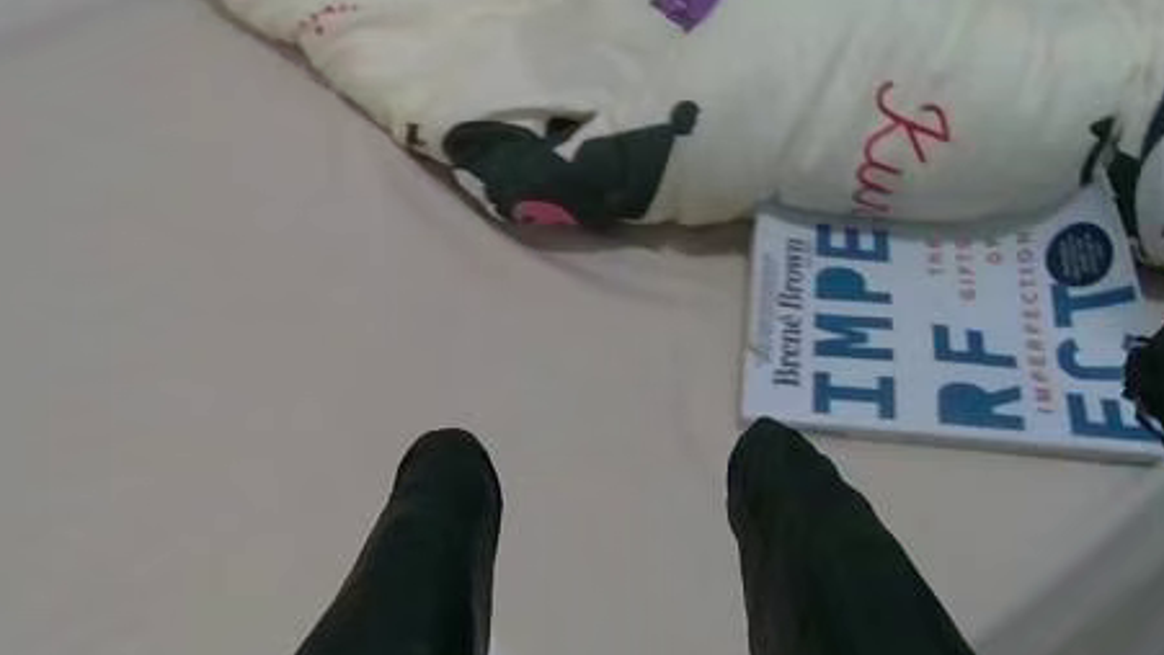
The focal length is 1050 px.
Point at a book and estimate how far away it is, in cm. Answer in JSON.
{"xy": [989, 339], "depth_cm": 54.1}
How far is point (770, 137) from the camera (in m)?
0.57
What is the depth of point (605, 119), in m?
0.61
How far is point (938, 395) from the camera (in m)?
0.52
